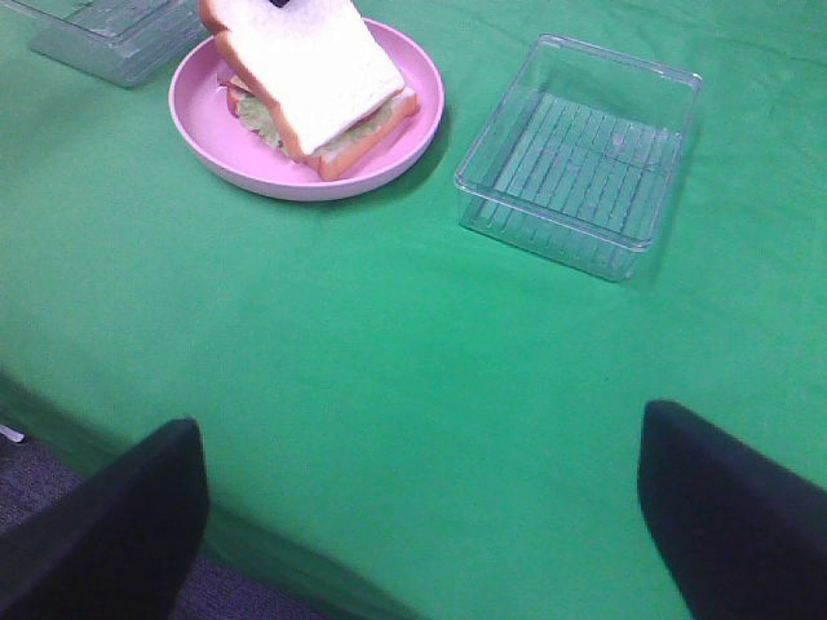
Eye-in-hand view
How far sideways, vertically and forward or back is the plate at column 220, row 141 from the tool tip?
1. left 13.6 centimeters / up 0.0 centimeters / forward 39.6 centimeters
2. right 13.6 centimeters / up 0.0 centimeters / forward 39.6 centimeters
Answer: 1
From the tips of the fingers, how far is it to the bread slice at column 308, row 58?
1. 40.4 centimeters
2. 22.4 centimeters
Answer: 1
